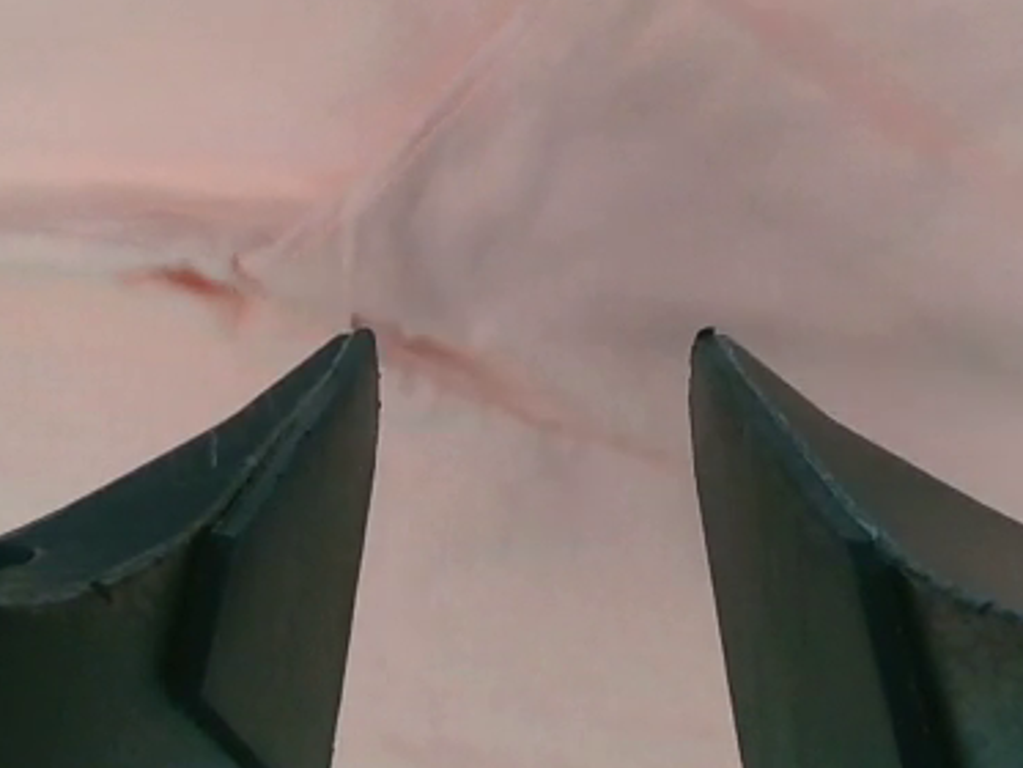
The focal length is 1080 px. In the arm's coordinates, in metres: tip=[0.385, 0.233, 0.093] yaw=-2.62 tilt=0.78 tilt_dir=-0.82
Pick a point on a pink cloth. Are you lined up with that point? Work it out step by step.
Pink cloth: pixel (15, 185)
Going straight down, the gripper lands at: (623, 268)
Error right in the picture ≈ -0.148 m
Error up in the picture ≈ 0.016 m
Picture right, in the arm's axes = (cos(yaw), sin(yaw)) = (cos(-2.62), sin(-2.62)) = (-0.867, -0.498)
Picture up, in the arm's axes = (-sin(yaw), cos(yaw)) = (0.498, -0.867)
Move = error right × picture right + error up × picture up = -0.148 × (-0.867, -0.498) + 0.016 × (0.498, -0.867) = (0.136, 0.060) m
Target = tip + move = (0.385, 0.233) + (0.136, 0.060) = (0.521, 0.293) m
Distance to move = √(0.136² + 0.060²) = 0.149 m
Lined up (within 0.02 m)? 0.149 ≥ 0.02, so no
